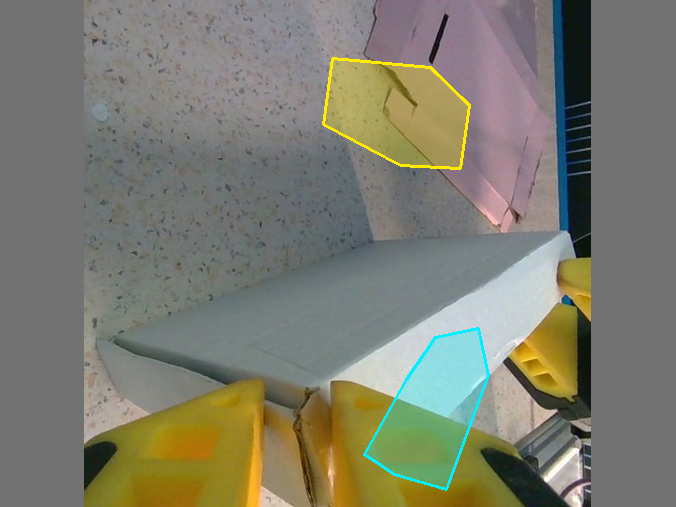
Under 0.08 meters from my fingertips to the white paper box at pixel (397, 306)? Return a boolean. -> True
